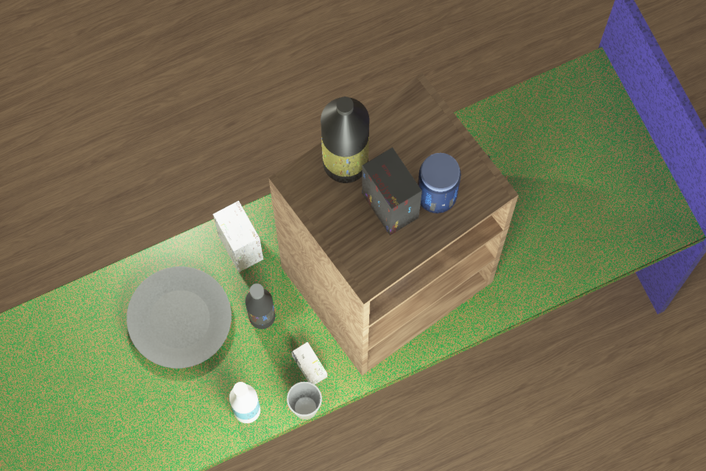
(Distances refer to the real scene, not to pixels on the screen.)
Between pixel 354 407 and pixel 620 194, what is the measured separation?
99.6cm

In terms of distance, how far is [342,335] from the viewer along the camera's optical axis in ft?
12.62

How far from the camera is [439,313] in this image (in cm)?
398.6

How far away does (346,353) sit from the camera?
3.96 metres

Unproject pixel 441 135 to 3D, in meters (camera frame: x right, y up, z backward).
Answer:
(0.172, 0.194, -3.430)

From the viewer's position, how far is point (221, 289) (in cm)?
399.1

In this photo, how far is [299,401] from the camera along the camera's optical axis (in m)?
3.94

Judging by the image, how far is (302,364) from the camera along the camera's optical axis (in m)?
3.92

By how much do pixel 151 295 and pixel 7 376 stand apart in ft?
1.20

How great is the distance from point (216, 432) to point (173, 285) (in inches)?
13.75

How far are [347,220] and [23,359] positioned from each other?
98.6 cm

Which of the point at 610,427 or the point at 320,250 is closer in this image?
the point at 320,250

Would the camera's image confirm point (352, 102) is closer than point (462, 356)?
Yes

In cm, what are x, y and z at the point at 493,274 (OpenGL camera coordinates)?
(31.2, -8.8, -394.7)

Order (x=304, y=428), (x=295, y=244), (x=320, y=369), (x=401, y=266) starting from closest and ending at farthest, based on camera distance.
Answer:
(x=401, y=266), (x=295, y=244), (x=320, y=369), (x=304, y=428)

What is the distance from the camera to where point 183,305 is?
400.2cm

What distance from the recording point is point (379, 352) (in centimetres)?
396.1

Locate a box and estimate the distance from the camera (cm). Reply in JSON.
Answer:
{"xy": [238, 236], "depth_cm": 386.9}
